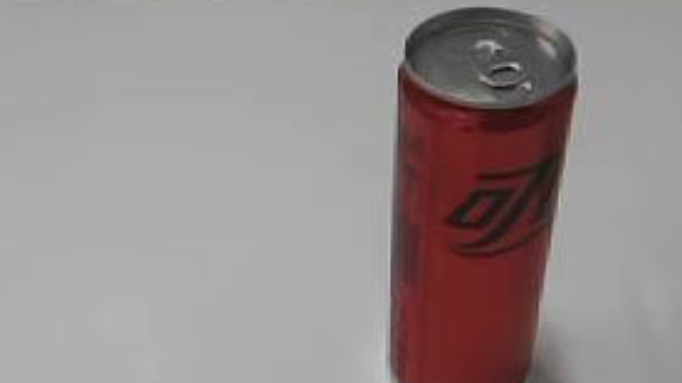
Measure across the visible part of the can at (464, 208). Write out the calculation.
Actual size ≈ 5.3 cm
Opposite edges: (393, 205), (554, 212)
Apparent size = √((554 − 393)² + (212 − 205)²) = 161 px
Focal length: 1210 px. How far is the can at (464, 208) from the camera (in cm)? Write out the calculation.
Distance from the camera = focal length × actual size / apparent size = 1210 × 5.3 / 161 = 39.8 cm
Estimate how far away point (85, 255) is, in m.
0.52
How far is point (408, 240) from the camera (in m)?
0.41
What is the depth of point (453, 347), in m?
0.43
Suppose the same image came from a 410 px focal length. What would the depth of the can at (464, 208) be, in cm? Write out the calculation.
Distance from the camera = focal length × actual size / apparent size = 410 × 5.3 / 161 = 13.5 cm
